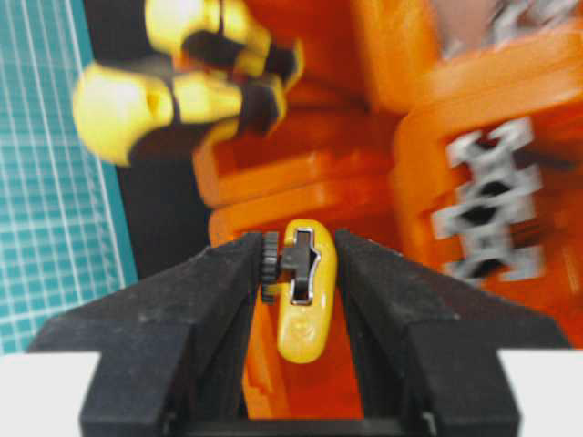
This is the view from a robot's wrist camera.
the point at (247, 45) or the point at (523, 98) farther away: the point at (247, 45)
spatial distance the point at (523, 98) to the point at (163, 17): 11.7 cm
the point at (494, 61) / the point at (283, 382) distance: 15.0 cm
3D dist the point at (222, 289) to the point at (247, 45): 14.3 cm
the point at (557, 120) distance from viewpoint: 16.4 cm
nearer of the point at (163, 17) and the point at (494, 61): the point at (494, 61)
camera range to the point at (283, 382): 24.5 cm
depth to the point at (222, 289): 10.7 cm
